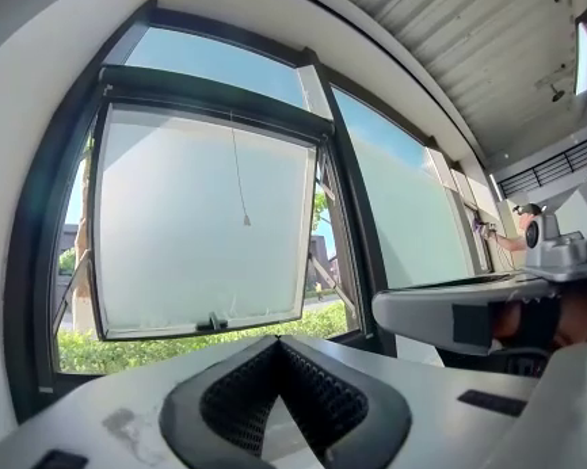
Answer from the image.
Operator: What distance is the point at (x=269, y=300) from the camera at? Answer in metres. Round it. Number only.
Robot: 0.84
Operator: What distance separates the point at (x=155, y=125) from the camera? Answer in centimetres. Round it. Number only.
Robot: 54
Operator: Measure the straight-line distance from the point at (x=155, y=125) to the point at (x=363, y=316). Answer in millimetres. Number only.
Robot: 915
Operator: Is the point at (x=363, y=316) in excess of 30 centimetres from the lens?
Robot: yes
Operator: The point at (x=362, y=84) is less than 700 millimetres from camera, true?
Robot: no
